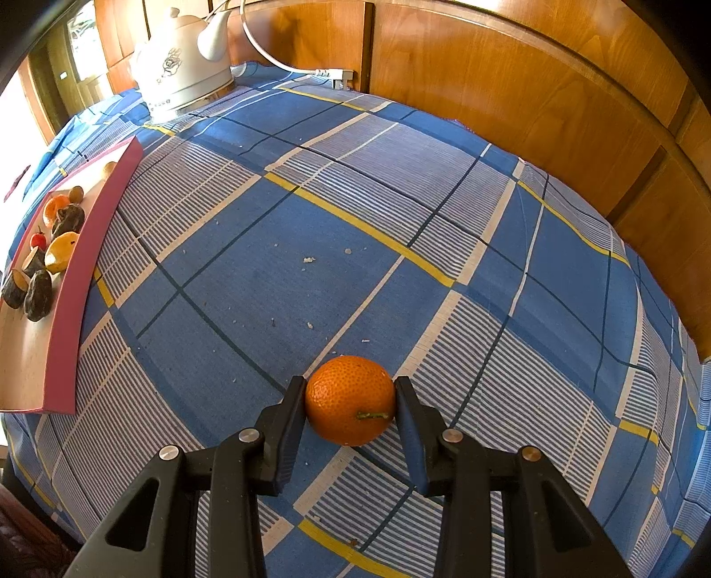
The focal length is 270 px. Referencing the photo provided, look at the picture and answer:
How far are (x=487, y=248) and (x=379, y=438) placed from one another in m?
0.142

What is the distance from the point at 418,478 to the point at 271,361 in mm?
93

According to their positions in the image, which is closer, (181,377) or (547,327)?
(181,377)

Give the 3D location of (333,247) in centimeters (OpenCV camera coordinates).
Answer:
(-1.0, -3.8, 16.5)

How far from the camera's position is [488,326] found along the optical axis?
14.7 cm

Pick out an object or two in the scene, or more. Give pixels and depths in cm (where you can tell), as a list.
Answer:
- blue checked cloth (400,200): 18.4 cm
- pink-rimmed tray (76,311)
- orange (350,400): 9.7 cm

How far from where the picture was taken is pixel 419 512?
0.103 m

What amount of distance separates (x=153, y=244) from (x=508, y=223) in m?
0.274

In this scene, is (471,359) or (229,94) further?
(229,94)

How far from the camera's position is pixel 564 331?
14.6cm

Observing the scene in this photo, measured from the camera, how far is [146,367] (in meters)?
0.125

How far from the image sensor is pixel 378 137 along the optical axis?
22.3cm

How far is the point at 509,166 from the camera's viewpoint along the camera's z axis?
21.4 cm

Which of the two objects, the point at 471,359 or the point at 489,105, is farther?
the point at 489,105

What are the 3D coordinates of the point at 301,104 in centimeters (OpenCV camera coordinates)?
(-5.7, -24.5, 25.4)

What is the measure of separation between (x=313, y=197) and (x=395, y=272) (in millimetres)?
83

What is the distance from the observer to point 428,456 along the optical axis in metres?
0.069

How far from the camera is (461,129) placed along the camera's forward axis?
0.783 ft
